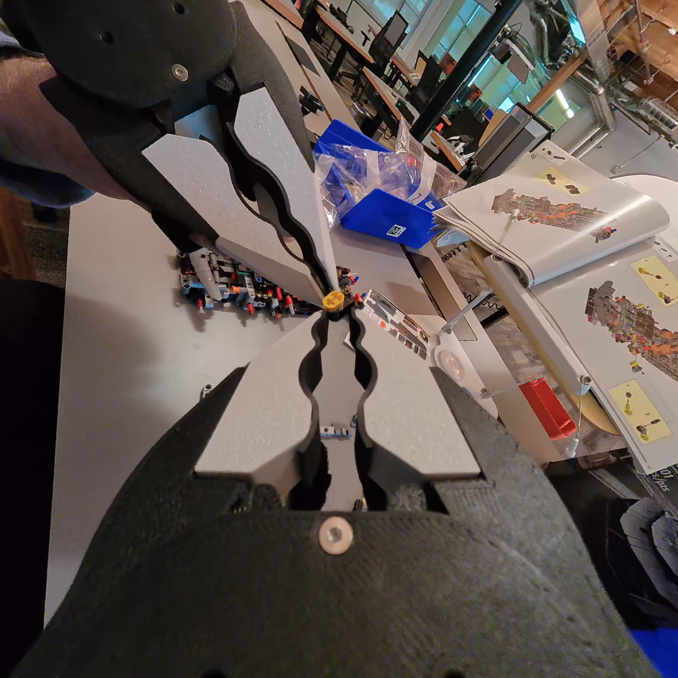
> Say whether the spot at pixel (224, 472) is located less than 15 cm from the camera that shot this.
yep
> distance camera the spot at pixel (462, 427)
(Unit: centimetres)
roughly 7.4 cm
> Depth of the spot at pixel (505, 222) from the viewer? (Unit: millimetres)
roughly 427 mm
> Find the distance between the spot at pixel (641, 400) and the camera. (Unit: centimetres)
roughly 33.0 cm
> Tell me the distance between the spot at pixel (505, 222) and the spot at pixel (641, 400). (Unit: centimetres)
roughly 28.4 cm
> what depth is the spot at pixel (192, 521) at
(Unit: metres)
roughly 0.055 m
